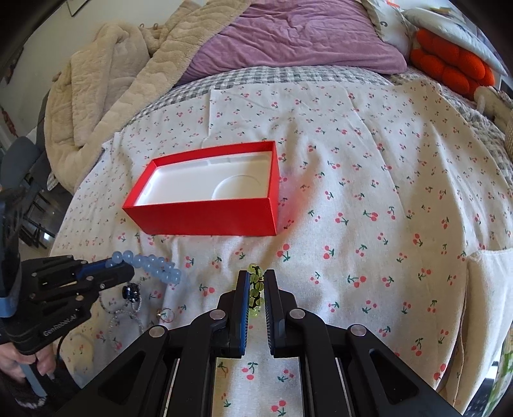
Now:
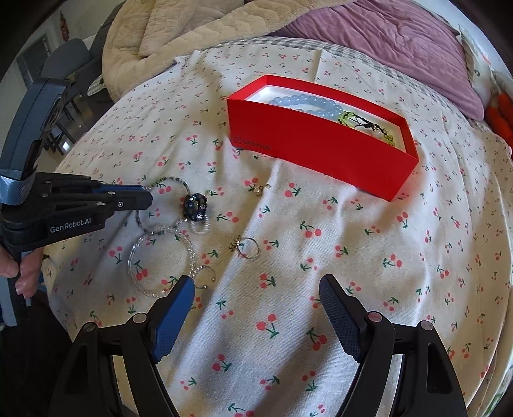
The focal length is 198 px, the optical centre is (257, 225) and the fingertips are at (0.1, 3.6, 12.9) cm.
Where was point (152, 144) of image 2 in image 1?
[100, 246]
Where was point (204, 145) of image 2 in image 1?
[130, 239]
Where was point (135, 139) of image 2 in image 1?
[89, 243]
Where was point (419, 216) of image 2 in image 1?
[308, 238]
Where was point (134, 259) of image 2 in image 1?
[112, 337]
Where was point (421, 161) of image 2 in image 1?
[314, 170]
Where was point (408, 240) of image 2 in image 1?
[294, 270]
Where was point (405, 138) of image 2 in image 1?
[272, 169]
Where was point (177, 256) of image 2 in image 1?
[134, 330]
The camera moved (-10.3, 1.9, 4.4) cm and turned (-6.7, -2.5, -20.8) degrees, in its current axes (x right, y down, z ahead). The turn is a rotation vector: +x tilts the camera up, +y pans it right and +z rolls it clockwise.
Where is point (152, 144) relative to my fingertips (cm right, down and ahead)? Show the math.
Same point in image 1: (100, 246)
Lens distortion: too large to triangulate
Depth by eye ≈ 21.3 cm
Right of the camera ≈ -13.5 cm
Down from the camera ≈ -10.5 cm
Offset = (right, down, depth) - fingertips = (-13.5, -10.5, 21.3) - (0.1, 3.6, 12.9) = (-13.6, -14.1, 8.4) cm
Between the fingers? no
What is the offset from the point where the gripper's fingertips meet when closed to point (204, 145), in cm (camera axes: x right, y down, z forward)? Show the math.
Same point in image 1: (130, 239)
Lens distortion: too large to triangulate
Depth by eye ≈ 20.1 cm
Right of the camera ≈ -5.8 cm
Down from the camera ≈ -8.9 cm
Offset = (right, down, depth) - fingertips = (-5.8, -8.9, 20.1) - (0.1, 3.6, 12.9) = (-5.9, -12.5, 7.2) cm
Between the fingers? no
